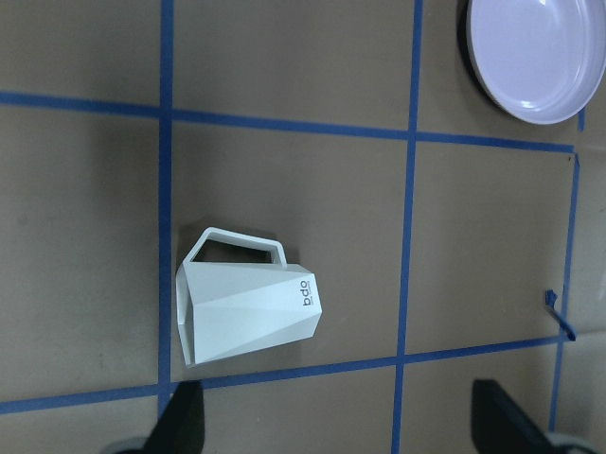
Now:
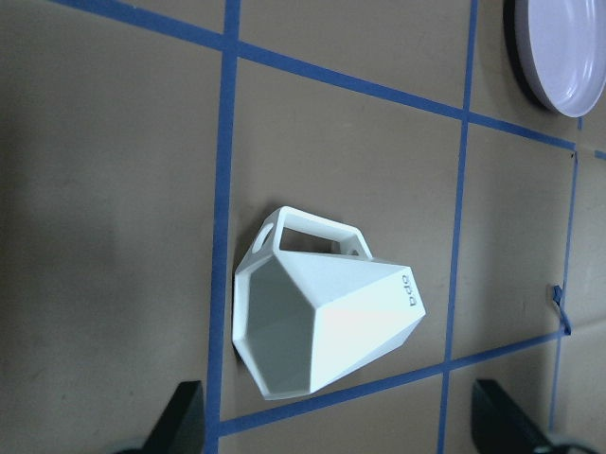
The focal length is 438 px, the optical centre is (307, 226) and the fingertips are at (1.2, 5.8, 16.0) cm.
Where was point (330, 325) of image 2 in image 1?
[208, 318]
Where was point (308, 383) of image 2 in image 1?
[194, 357]
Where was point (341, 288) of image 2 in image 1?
[227, 291]
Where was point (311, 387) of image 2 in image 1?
[196, 360]
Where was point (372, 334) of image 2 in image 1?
[255, 326]
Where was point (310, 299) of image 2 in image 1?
[192, 298]
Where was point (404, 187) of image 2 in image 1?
[341, 204]
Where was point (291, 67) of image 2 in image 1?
[220, 121]
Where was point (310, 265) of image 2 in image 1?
[207, 273]
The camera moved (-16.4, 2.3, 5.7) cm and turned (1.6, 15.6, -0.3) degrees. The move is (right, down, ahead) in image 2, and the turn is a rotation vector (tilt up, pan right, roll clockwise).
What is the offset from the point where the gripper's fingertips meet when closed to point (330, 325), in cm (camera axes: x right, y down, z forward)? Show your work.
In image 1: (208, 318)
Lens distortion: small
Without the rotation = (208, 318) rotated by (-1.6, -15.6, 0.3) degrees = (69, 341)
Parallax in x = 69 - 330 = -261 px
Pixels from centre = 69 - 307 = -238 px
Depth = (focal length * move right - pixels from centre * move ahead) / parallax = (438 * (-16.4) - (-238) * 5.7) / (-261) = (-7183.2 - (-1356.6)) / (-261) = -5826.6 / (-261) = 22.3 cm
Right of the camera = (x - centre x) * depth / focal length = (330 - 307) * 22.3 / 438 = 1.2 cm
Down from the camera = (y - centre y) * depth / focal length = (325 - 226) * 22.3 / 438 = 5.0 cm
Offset = (right, down, depth) - fingertips = (1.2, 5.0, 22.3) - (1.2, 5.8, 16.0) = (0.0, -0.8, 6.3) cm
Between the fingers? no
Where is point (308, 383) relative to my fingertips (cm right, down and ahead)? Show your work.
In image 1: (194, 357)
Lens distortion: small
Without the rotation = (194, 357) rotated by (-1.6, -15.6, 0.3) degrees = (51, 386)
Parallax in x = 51 - 308 = -257 px
Pixels from centre = 51 - 307 = -256 px
Depth = (focal length * move right - pixels from centre * move ahead) / parallax = (438 * (-16.4) - (-256) * 5.7) / (-257) = (-7183.2 - (-1459.2)) / (-257) = -5724 / (-257) = 22.3 cm
Right of the camera = (x - centre x) * depth / focal length = (308 - 307) * 22.3 / 438 = 0.1 cm
Down from the camera = (y - centre y) * depth / focal length = (383 - 226) * 22.3 / 438 = 8.0 cm
Offset = (right, down, depth) - fingertips = (0.1, 8.0, 22.3) - (1.2, 5.8, 16.0) = (-1.1, 2.2, 6.3) cm
Between the fingers? no
